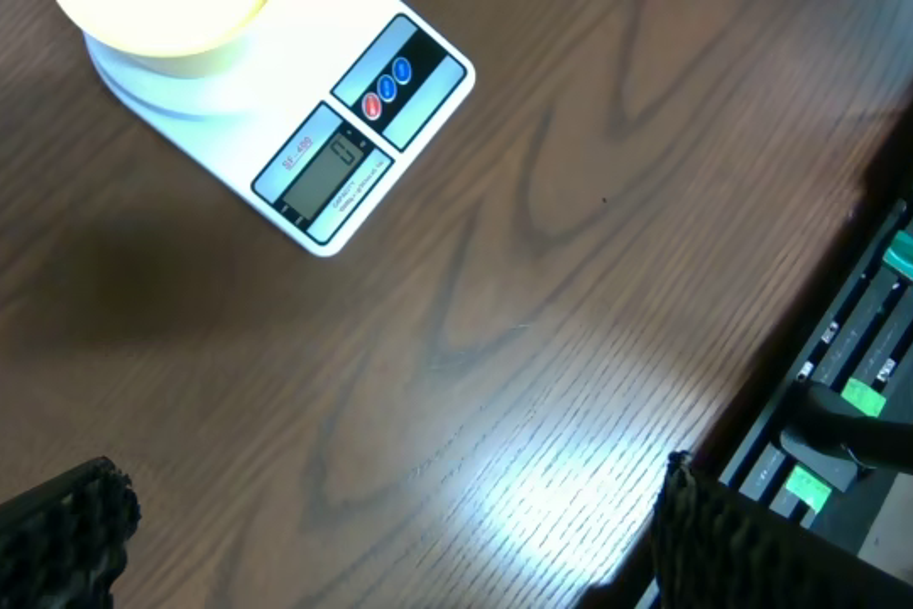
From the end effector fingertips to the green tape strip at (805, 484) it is 0.34 m.
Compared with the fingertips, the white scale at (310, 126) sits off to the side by 0.05 m to the left.
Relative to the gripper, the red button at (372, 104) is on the left.
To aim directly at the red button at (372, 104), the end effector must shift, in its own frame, up.
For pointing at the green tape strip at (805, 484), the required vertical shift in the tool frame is down.
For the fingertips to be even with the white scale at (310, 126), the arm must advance 0.26 m.
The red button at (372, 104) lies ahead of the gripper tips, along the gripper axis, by 0.27 m.
